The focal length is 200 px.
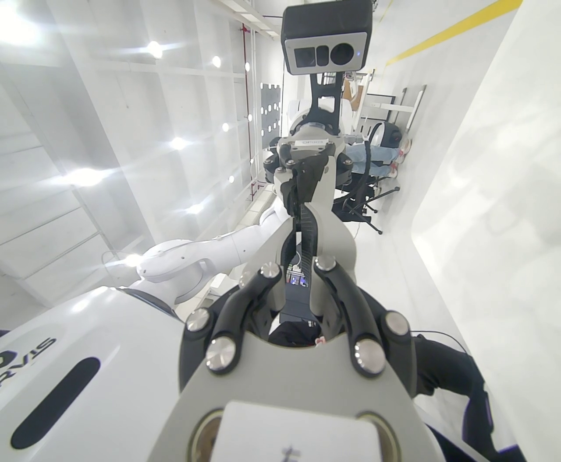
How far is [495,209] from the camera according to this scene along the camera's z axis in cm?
26.7

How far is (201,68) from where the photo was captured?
15.647ft

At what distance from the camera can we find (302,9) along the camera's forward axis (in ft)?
0.49

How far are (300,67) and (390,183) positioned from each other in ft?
9.15

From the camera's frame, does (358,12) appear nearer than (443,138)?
Yes

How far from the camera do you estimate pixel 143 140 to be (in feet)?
12.60

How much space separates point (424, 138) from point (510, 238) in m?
2.13

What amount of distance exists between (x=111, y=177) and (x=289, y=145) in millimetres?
4908

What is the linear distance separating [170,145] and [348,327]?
5387 millimetres

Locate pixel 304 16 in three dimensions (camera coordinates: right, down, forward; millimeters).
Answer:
(6, -154, 150)

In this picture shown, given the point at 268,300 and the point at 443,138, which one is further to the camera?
the point at 443,138

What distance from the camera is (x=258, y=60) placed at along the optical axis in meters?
6.44

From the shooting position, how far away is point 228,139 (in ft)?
19.37

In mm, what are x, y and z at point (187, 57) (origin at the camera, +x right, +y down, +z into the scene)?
(-2510, -3613, 4450)

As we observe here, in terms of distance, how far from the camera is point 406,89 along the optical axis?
264.6 centimetres

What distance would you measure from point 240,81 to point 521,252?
7.50m

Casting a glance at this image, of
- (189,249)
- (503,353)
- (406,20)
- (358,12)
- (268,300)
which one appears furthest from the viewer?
(406,20)

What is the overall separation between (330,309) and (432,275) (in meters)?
0.39

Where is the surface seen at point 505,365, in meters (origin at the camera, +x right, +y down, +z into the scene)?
(0.235, 0.170, 0.219)

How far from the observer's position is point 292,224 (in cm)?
11.6

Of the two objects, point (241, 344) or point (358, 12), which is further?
point (358, 12)

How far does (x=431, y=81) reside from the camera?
78.42 inches

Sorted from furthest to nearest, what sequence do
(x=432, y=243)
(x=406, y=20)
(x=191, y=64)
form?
(x=191, y=64), (x=406, y=20), (x=432, y=243)
